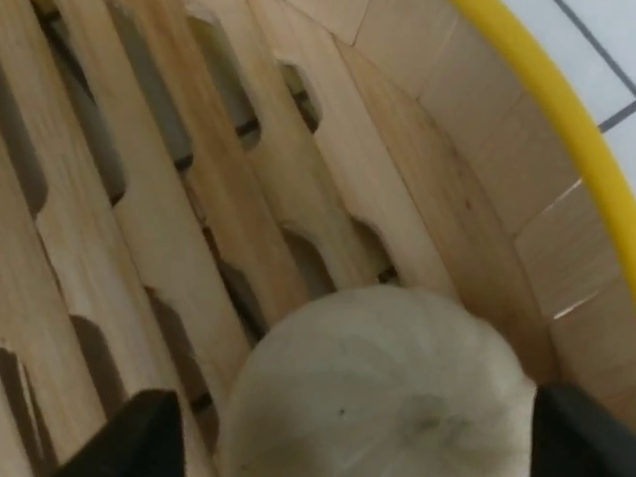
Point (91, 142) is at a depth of 19cm.
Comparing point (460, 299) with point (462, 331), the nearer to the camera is point (462, 331).
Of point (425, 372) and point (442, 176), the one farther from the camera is point (442, 176).
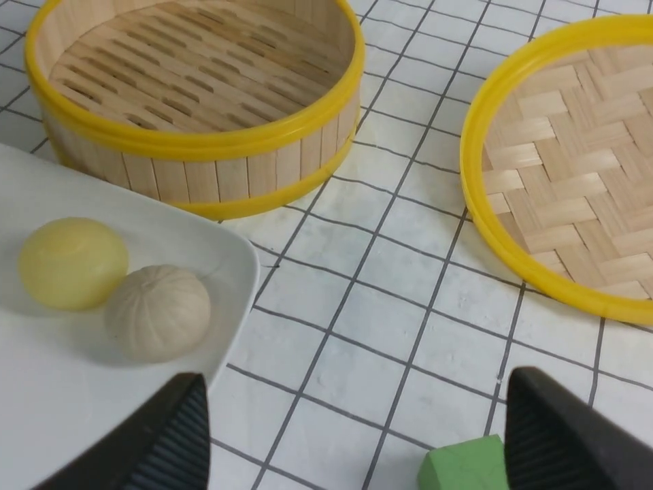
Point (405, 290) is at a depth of 37cm.
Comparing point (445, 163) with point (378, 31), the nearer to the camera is point (445, 163).
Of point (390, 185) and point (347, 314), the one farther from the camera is point (390, 185).
